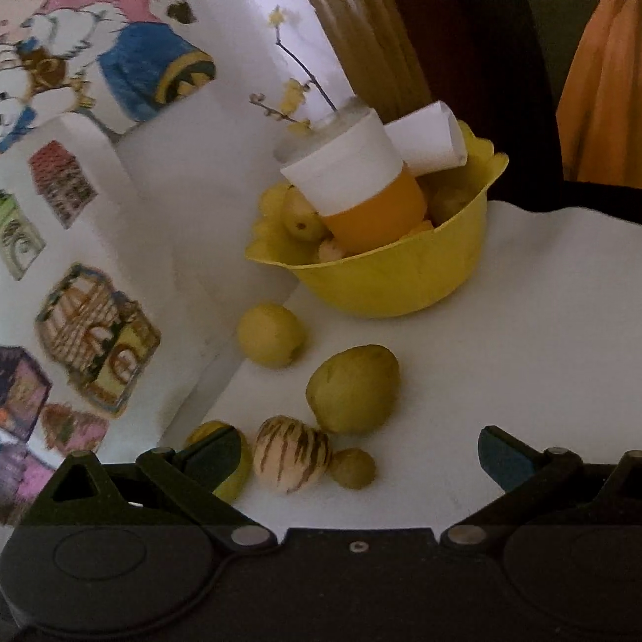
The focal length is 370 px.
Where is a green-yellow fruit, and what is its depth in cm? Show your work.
Pixel: (353, 388)
Endpoints: (312, 412), (399, 371)
Apparent size = √((399 - 312)² + (412 - 371)²) = 96 px
Real size ≈ 6.2 cm
Distance = focal length × real size / apparent size = 370 × 6.2 / 96 = 23.9 cm
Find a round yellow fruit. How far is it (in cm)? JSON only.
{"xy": [270, 336], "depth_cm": 29.1}
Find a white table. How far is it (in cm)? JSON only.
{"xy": [578, 346], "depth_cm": 22.4}
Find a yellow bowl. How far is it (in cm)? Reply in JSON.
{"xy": [405, 277], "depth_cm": 24.6}
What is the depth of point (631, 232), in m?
0.260
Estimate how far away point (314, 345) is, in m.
0.320
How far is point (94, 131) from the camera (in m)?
0.183
